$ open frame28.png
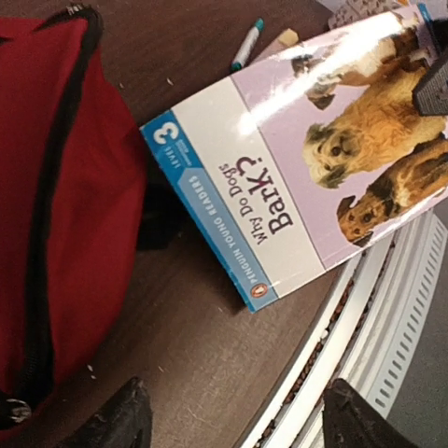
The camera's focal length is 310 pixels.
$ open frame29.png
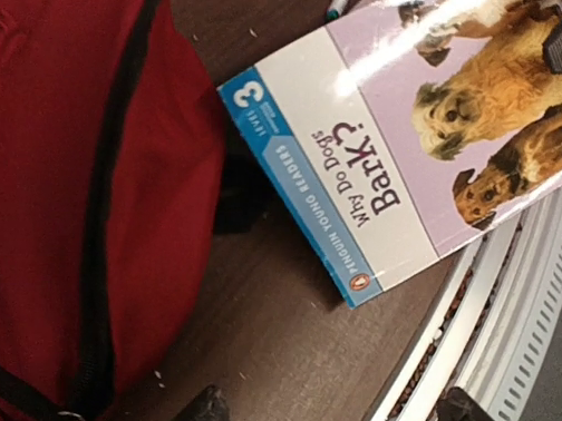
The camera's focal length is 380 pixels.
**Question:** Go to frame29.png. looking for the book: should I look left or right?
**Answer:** Right

